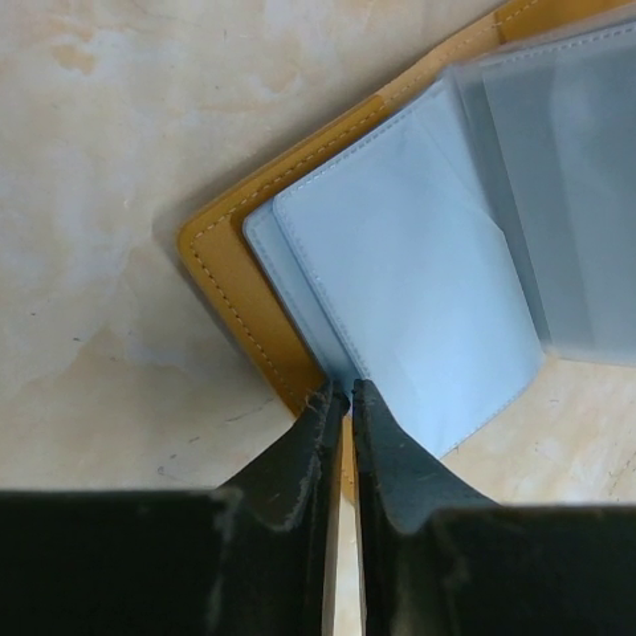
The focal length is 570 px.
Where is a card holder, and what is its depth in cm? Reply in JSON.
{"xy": [537, 219], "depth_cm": 14.9}
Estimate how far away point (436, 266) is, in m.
0.15
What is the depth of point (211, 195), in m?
0.12
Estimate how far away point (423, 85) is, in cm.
14.0
